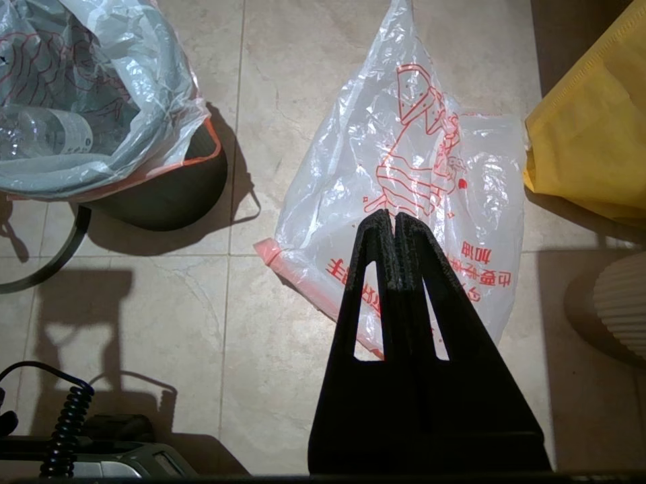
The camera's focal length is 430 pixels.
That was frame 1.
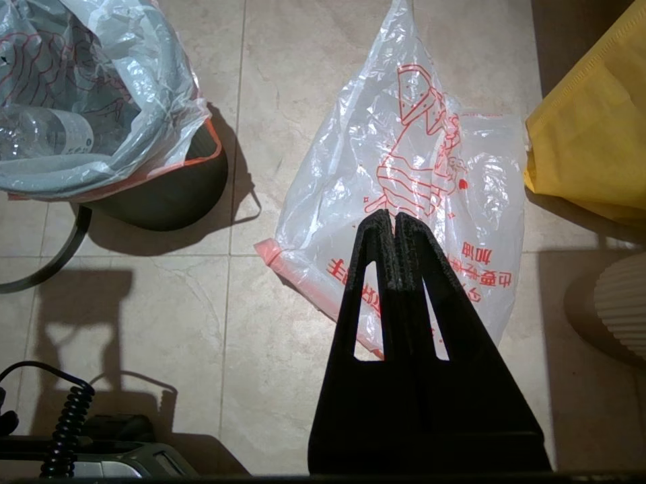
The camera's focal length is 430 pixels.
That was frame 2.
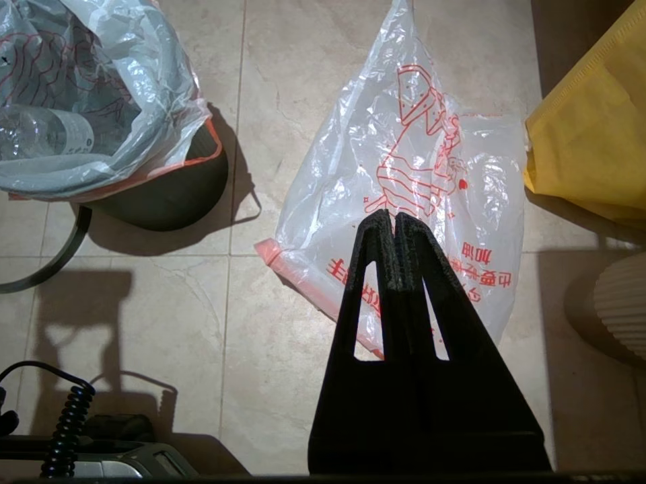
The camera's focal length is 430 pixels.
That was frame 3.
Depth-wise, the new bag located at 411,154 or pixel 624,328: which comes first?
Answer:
pixel 624,328
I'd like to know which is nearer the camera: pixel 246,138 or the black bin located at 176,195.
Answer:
black bin located at 176,195
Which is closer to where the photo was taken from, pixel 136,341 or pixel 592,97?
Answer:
pixel 592,97
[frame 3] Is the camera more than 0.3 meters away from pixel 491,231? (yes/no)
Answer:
yes
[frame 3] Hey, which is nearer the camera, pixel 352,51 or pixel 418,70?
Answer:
pixel 418,70
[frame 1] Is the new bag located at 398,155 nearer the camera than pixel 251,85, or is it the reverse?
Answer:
new bag located at 398,155
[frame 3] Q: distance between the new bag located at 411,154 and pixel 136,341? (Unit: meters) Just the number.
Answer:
0.502
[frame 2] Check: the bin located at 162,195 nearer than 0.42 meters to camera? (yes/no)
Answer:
no
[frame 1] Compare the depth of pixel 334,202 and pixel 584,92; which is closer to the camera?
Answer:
pixel 584,92
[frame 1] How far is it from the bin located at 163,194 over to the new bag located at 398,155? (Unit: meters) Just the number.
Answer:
0.327
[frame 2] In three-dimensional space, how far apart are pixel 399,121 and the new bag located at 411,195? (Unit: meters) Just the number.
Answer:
0.111
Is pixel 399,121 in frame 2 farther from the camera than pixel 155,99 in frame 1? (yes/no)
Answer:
yes
